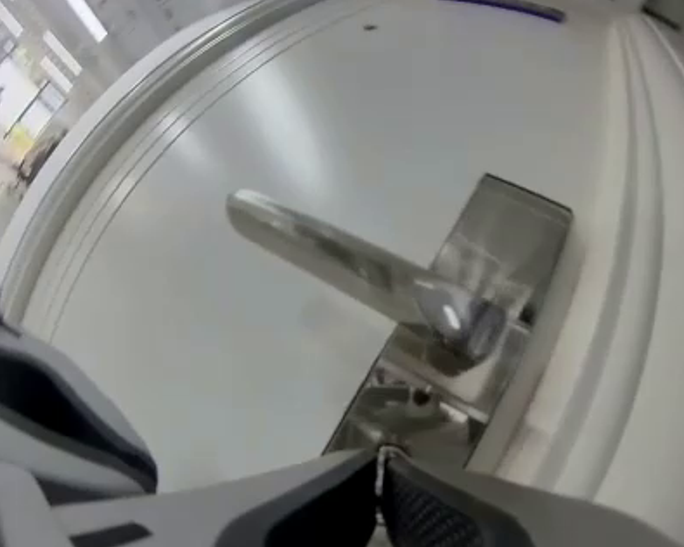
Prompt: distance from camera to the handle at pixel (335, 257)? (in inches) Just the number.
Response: 3.8

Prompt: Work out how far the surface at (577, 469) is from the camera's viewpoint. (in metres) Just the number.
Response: 0.060

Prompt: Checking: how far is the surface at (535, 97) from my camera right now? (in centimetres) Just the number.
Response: 21.5

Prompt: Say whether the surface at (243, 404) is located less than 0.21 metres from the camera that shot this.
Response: yes

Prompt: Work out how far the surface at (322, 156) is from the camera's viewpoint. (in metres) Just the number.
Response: 0.236

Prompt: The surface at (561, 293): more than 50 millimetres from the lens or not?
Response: yes

